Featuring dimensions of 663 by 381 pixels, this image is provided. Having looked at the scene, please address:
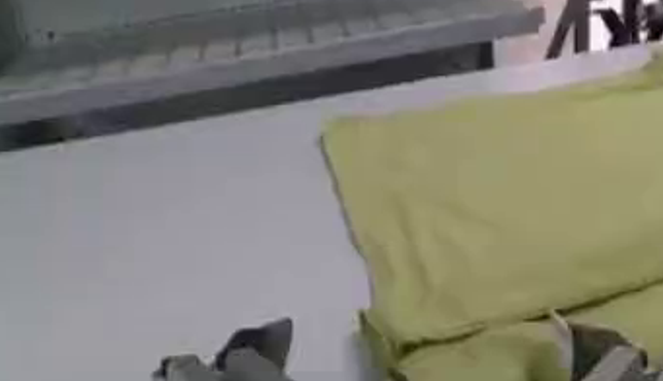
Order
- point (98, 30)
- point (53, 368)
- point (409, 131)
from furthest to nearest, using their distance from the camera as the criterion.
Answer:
1. point (98, 30)
2. point (409, 131)
3. point (53, 368)

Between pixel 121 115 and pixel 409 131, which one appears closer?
pixel 409 131

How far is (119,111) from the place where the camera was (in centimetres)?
128.3

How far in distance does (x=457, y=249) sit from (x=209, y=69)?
28.95 inches

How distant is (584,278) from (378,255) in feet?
0.315

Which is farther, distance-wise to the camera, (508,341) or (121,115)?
(121,115)

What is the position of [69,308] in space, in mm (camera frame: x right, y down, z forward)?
(-125, 56, 321)

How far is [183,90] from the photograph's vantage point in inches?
38.43

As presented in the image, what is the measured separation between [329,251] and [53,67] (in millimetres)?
928

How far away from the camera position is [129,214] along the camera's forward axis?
404 mm

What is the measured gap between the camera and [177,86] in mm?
973

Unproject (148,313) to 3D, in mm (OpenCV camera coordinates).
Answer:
(-83, 57, 304)

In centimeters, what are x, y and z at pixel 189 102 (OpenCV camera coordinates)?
(-27.5, -17.4, 128.5)

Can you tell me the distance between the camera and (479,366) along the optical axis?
236 mm

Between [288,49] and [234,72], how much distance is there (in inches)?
3.50

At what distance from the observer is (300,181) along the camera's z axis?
405 millimetres

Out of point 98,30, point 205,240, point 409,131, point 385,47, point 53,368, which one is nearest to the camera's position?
point 53,368

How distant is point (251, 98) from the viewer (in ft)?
4.272

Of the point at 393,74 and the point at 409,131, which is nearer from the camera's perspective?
the point at 409,131

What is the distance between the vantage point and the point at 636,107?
42.4 centimetres

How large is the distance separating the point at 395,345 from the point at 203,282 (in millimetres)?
112

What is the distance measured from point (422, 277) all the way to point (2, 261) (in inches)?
9.42

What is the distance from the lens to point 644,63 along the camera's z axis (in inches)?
19.77
